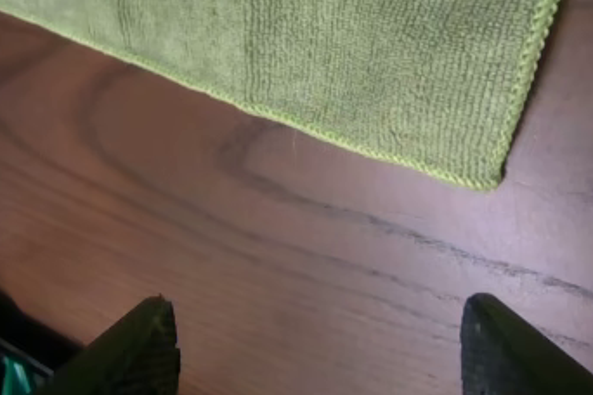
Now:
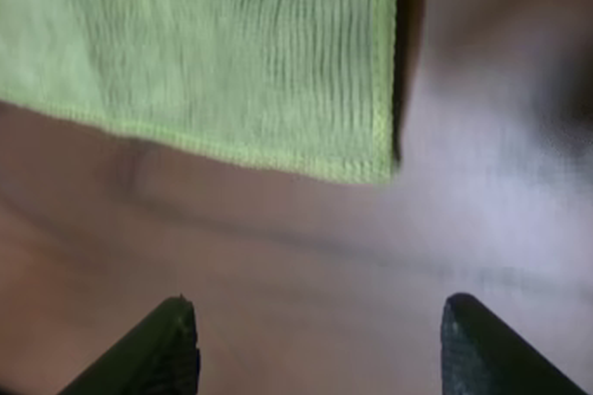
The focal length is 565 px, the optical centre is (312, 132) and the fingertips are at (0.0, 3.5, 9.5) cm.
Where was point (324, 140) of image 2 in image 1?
[451, 149]
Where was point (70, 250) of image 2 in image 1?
[159, 204]
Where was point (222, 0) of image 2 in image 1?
[384, 22]
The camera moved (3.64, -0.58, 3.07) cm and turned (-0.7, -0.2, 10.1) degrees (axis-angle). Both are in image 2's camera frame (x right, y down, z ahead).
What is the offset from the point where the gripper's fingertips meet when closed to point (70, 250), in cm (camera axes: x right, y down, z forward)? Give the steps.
Same point in image 1: (159, 204)
Lens distortion: small
With the camera's turn undone = (159, 204) rotated by (0.7, 0.2, -10.1) degrees = (176, 222)
Shift in x = 176 − 70 = 106 px
Pixels from centre = 176 − 312 = -136 px
Depth = (focal length × move right − pixels from centre × move ahead) ÷ shift = (565 × 3.64 − (-136) × 3.07) ÷ 106 = (2056.6 − (-417.52)) ÷ 106 = 2474.12 ÷ 106 = 23.3 cm
Right of the camera = (x − centre x) × depth ÷ focal length = (70 − 312) × 23.3 ÷ 565 = -10.0 cm
Down from the camera = (y − centre y) × depth ÷ focal length = (250 − 132) × 23.3 ÷ 565 = 4.9 cm
Offset = (right, down, depth) − fingertips = (-10.0, 4.9, 23.3) − (0.0, 3.5, 9.5) = (-10.0, 1.4, 13.8) cm
Is that point where the fingertips would close? no
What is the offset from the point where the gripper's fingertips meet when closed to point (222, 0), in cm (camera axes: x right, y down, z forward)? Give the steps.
Same point in image 1: (384, 22)
Lens distortion: small
With the camera's turn undone = (384, 22) rotated by (0.7, 0.2, -10.1) degrees = (365, 4)
Shift in x = 365 − 222 = 143 px
Pixels from centre = 365 − 312 = 53 px
Depth = (focal length × move right − pixels from centre × move ahead) ÷ shift = (565 × 3.64 − 53 × 3.07) ÷ 143 = (2056.6 − 162.71) ÷ 143 = 1893.89 ÷ 143 = 13.2 cm
Right of the camera = (x − centre x) × depth ÷ focal length = (222 − 312) × 13.2 ÷ 565 = -2.1 cm
Down from the camera = (y − centre y) × depth ÷ focal length = (0 − 132) × 13.2 ÷ 565 = -3.1 cm
Offset = (right, down, depth) − fingertips = (-2.1, -3.1, 13.2) − (0.0, 3.5, 9.5) = (-2.1, -6.6, 3.7) cm
Is that point where the fingertips would close? no
